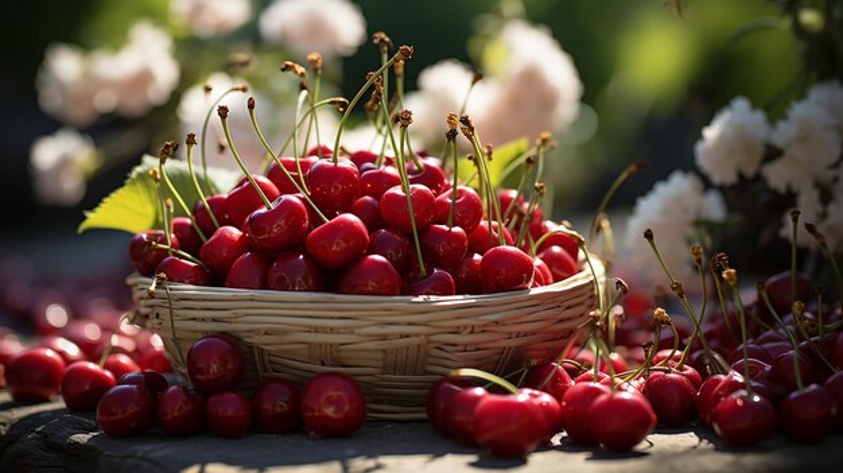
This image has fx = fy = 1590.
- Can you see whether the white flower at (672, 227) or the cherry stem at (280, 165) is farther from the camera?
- the white flower
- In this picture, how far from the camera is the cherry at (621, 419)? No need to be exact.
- 54 cm
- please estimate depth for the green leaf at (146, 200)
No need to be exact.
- 68 cm
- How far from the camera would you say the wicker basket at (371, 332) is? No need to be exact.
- 58 cm
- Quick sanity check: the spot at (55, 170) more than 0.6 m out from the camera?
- yes
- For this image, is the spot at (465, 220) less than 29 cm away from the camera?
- no
